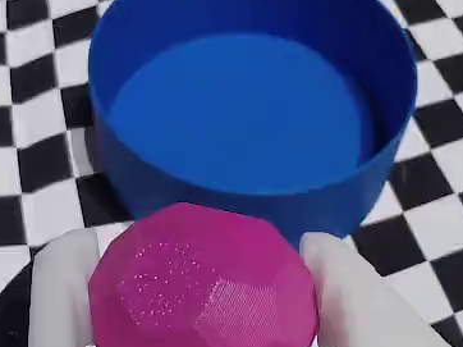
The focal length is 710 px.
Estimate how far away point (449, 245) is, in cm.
21.4
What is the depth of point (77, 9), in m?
0.278
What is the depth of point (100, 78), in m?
0.218
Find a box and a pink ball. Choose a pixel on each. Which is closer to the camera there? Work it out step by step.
Box: pixel (252, 88), depth ≈ 25.4 cm
Pink ball: pixel (204, 310), depth ≈ 9.7 cm
Comparison: 9.7 < 25.4
Closer: pink ball
